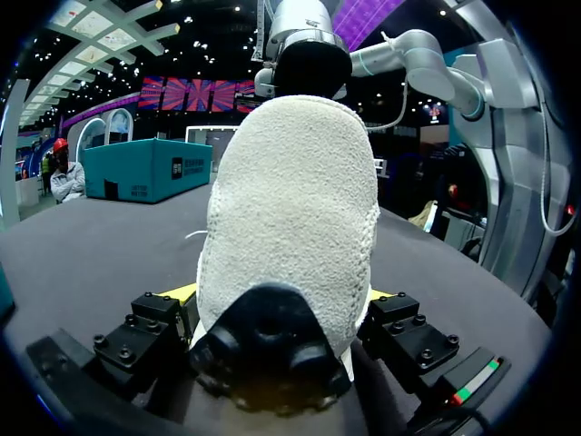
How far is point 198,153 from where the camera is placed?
21.58 inches

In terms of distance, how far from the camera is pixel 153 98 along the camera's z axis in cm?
373.2

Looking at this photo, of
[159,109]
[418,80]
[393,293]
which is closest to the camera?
[393,293]

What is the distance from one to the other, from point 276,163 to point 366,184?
33 mm

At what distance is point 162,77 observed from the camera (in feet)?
11.655

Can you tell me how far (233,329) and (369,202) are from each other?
6.3cm

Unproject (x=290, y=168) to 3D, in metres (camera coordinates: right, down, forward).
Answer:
(0.002, -0.017, 0.064)

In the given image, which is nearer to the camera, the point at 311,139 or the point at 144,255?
the point at 311,139

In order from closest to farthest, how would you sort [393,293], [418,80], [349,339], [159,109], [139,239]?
[349,339]
[393,293]
[139,239]
[418,80]
[159,109]

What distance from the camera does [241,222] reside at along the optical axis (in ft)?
0.203

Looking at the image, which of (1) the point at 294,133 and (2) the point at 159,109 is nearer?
(1) the point at 294,133

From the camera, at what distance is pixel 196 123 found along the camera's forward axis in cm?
449.0

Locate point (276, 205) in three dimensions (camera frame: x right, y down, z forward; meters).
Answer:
(-0.002, -0.004, 0.062)

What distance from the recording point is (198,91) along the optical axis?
4.155 meters

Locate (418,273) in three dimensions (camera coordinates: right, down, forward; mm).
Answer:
(167, 70, 188)

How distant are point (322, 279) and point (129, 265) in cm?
19.2

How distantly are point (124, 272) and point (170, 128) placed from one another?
5706mm

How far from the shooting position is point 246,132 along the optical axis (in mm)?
67

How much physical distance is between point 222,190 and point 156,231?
0.765ft

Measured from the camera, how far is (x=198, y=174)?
57.7 centimetres

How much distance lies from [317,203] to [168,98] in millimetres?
6052

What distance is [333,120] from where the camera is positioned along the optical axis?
6.5cm

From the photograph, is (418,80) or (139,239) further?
(418,80)
